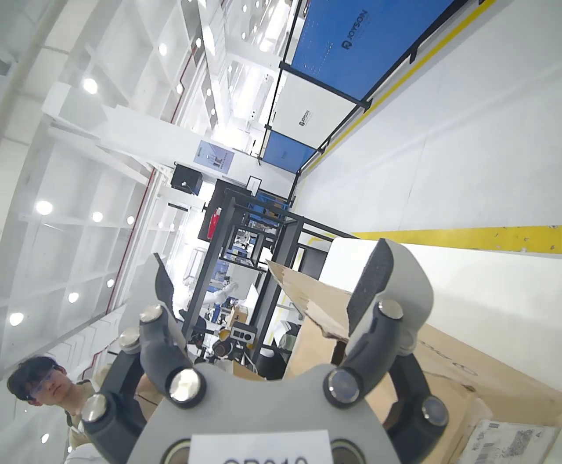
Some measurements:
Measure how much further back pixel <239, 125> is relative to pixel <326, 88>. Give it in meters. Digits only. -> 2.58
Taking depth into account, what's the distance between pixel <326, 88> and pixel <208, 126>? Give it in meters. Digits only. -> 3.43
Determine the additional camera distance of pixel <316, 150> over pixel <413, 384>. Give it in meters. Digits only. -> 3.55
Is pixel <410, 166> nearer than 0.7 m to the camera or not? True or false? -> False.
